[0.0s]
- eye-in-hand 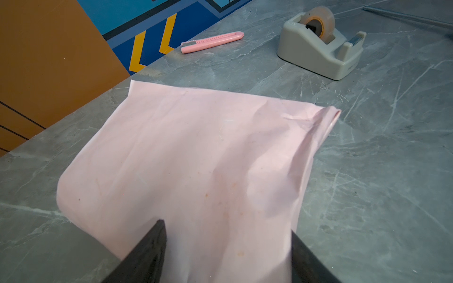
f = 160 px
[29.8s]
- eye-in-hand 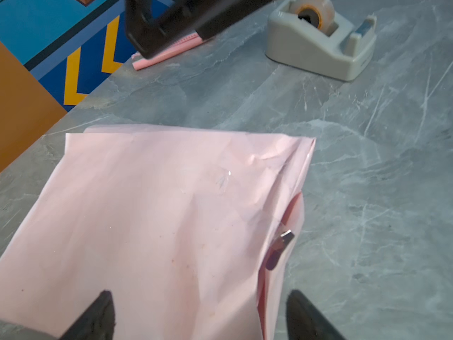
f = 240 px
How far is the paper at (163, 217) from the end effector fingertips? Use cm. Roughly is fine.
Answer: Distance is 7 cm.
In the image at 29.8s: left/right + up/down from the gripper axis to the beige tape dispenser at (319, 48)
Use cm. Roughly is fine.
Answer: Move 14 cm right and 8 cm up to align with the beige tape dispenser at (319, 48).
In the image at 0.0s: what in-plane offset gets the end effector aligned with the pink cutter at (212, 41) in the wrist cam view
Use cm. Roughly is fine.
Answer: The offset is 1 cm left and 11 cm up.
